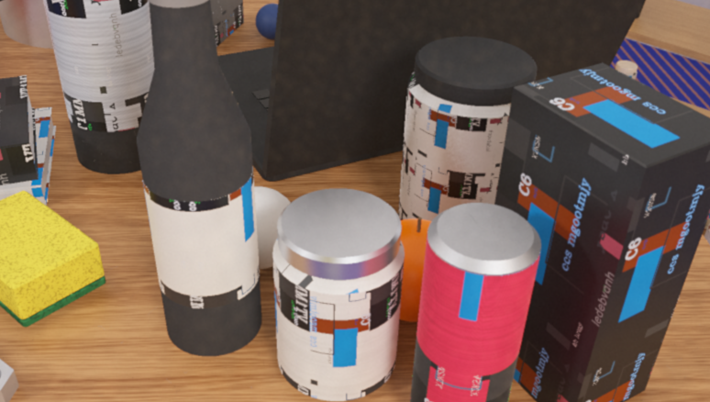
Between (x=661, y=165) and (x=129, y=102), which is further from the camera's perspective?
(x=129, y=102)

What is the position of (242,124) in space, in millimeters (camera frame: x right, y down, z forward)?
(-59, -40, 401)

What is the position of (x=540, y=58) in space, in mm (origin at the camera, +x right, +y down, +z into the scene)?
(160, -123, 652)

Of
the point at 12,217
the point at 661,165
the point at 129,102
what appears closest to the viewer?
the point at 661,165

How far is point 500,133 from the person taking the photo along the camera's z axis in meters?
0.483

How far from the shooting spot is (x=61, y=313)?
1.606 feet

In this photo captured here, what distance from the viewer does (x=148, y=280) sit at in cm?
51.8

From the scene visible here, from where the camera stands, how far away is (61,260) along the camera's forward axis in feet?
1.573

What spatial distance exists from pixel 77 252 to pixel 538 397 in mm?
299

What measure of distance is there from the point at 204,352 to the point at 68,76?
0.257 m

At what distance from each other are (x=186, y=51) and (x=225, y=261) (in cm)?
12.1

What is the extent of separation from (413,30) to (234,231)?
0.742 feet

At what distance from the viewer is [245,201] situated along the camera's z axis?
0.416 meters

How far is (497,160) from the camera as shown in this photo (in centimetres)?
49.5

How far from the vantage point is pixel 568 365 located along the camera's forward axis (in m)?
0.403

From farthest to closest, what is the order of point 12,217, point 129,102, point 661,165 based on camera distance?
point 129,102 → point 12,217 → point 661,165

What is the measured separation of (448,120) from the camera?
0.481m

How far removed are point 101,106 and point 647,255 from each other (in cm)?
41.8

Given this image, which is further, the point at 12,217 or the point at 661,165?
the point at 12,217

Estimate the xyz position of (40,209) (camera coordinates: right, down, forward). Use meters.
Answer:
(-0.215, 0.006, 0.523)

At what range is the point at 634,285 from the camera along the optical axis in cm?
37.0

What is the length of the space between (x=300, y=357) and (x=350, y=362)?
0.028 metres
